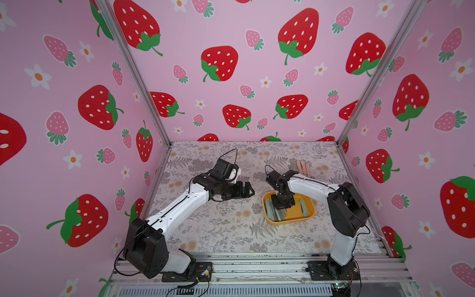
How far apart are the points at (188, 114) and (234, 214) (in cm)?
65.4
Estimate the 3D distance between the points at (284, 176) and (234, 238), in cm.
39.1
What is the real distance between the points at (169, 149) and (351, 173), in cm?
119.8
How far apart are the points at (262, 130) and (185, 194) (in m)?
0.78
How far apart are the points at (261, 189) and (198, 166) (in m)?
0.41
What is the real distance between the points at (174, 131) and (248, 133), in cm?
48.6
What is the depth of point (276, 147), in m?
1.21
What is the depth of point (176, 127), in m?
1.17
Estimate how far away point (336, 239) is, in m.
0.60
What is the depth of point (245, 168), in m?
1.10
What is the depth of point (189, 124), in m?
1.16
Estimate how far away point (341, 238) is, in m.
0.57
